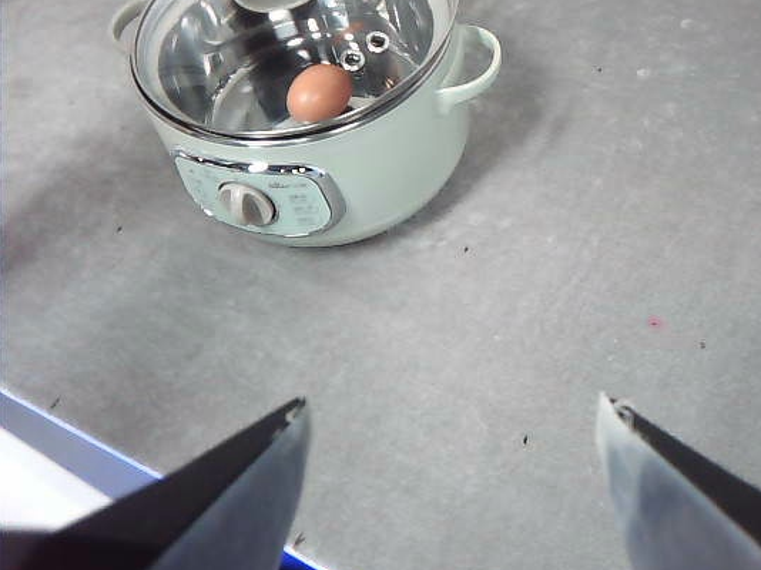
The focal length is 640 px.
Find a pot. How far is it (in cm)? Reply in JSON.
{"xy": [385, 180], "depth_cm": 46.0}
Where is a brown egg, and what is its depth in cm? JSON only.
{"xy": [319, 90], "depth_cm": 49.7}
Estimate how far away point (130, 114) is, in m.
0.612
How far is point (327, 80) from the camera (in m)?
0.501
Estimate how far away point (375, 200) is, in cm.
46.9
